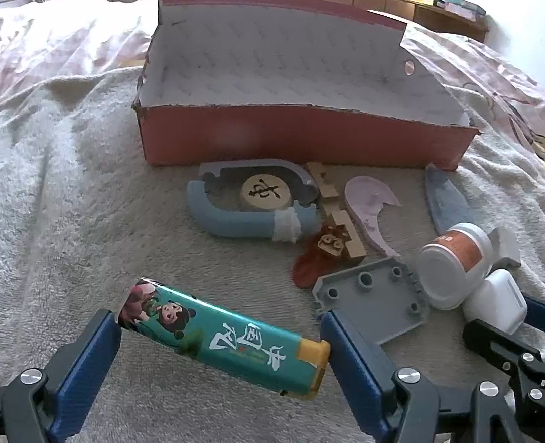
Q: Depth reading at the point at (x=223, y=354)?
A: The point at (x=223, y=354) sits about 9.8 centimetres away.
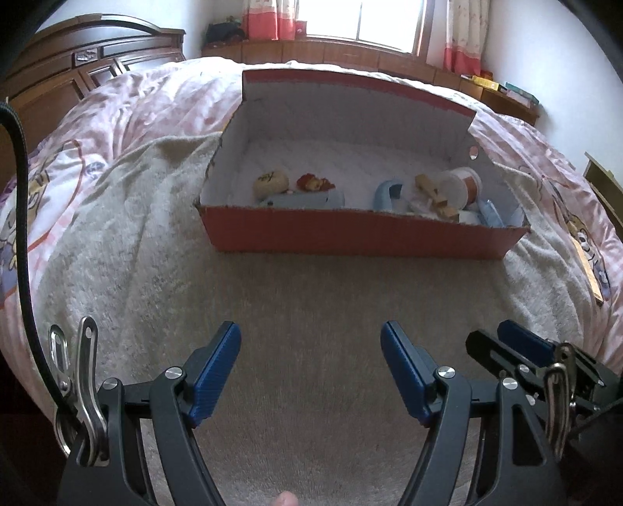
Q: Depth reading at the point at (x=319, y=181)?
A: The point at (x=319, y=181) sits about 19.4 centimetres away.
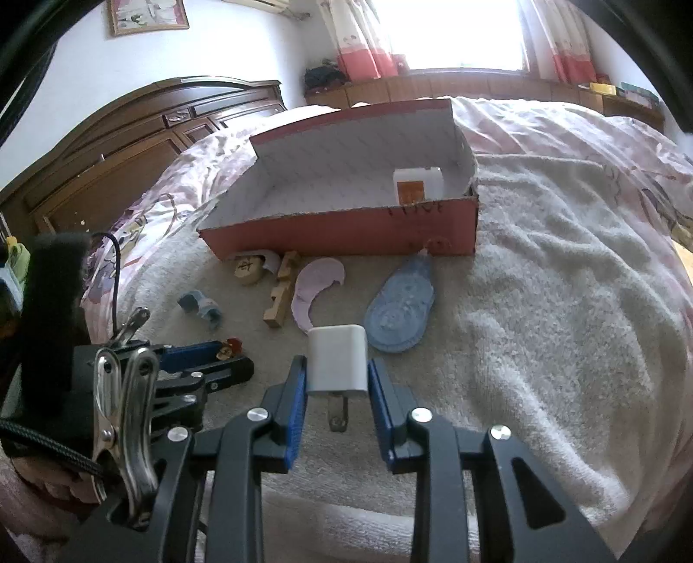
Q: Depth reading at the point at (x=515, y=391)?
A: The point at (x=515, y=391) sits about 11.5 centimetres away.
